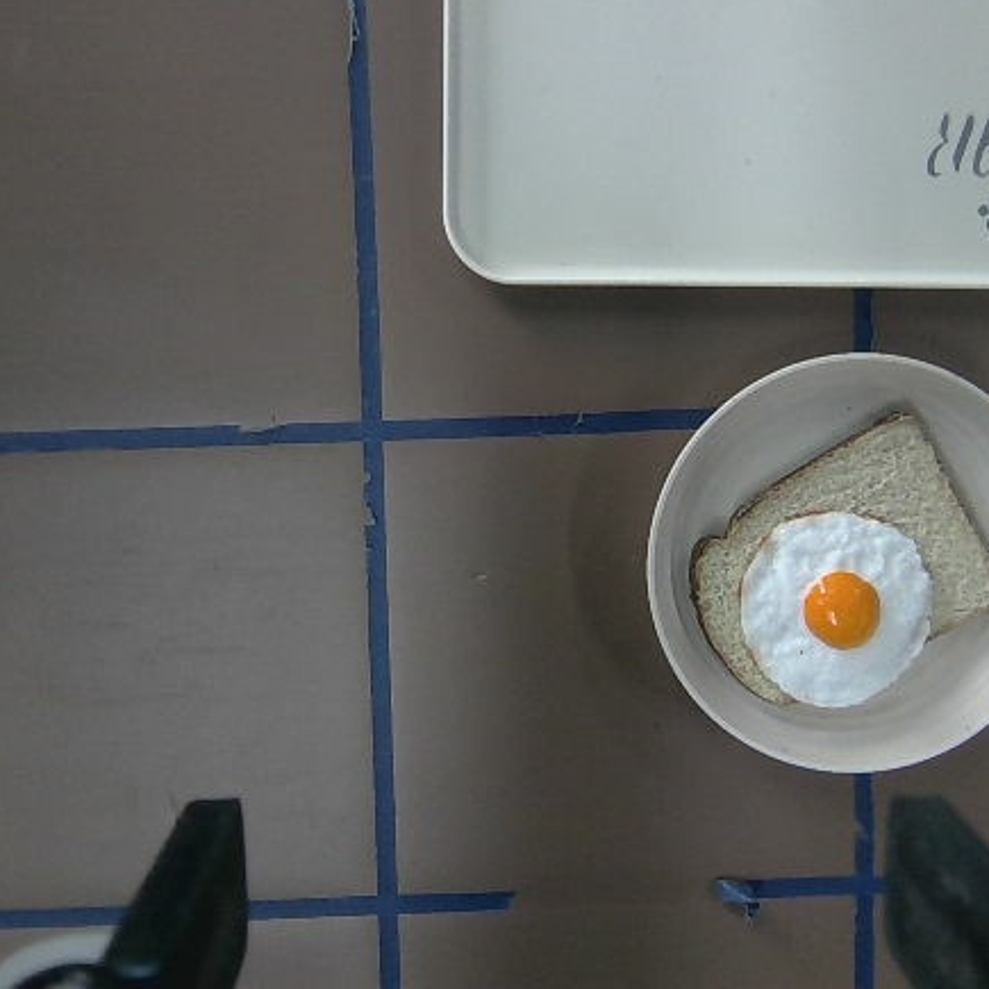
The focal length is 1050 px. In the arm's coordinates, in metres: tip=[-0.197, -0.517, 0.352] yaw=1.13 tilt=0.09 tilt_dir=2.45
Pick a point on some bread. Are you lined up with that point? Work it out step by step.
Bread: at (885, 476)
Spot straight below the gripper: (490, 550)
Gap right in the image ~ 0.187 m
Gap up in the image ~ 0.033 m
Image right, in the arm's axes = (cos(yaw), sin(yaw)) = (cos(1.13), sin(1.13)) = (0.427, 0.904)
Image up, in the arm's axes = (-sin(yaw), cos(yaw)) = (-0.904, 0.427)
Move = gap right * image right + gap up * image up = 0.187 * (0.427, 0.904) + 0.033 * (-0.904, 0.427) = (0.050, 0.183) m
Goal = tip + move = (-0.197, -0.517) + (0.050, 0.183) = (-0.147, -0.334) m
Distance to move = sqrt(0.050**2 + 0.183**2) = 0.190 m
Lined up (within 0.02 m)? 0.190 >= 0.02, so no
